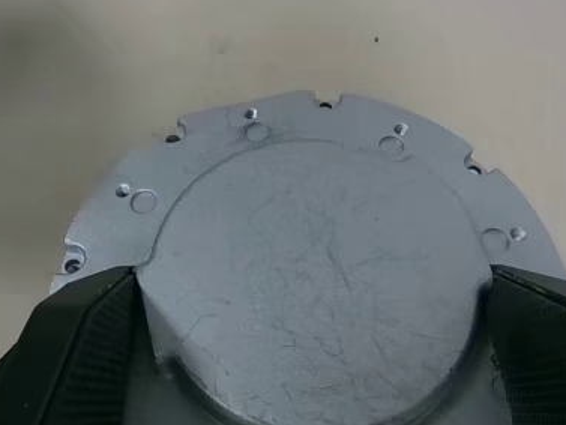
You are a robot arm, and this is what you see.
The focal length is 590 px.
Q: Find the distance between the spot at (108, 245) and the camera. (Unit: meters)
A: about 0.101 m
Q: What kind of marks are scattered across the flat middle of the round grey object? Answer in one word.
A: Scratches
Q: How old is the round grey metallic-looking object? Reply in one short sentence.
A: I can't tell its age from the photo.
Q: what depth is the lid at (308, 268) at
(Unit: meters)
A: about 0.097 m
Q: Depth of the spot at (487, 253) from the viewer in meters?
A: about 0.105 m
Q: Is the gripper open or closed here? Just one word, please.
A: Open
